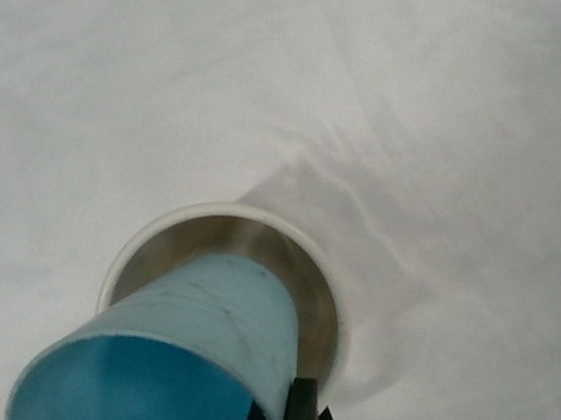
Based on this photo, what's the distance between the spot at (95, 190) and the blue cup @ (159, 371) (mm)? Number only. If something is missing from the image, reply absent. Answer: 116
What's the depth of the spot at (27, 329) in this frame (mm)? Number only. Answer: 281
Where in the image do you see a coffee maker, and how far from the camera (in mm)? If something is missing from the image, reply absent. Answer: absent
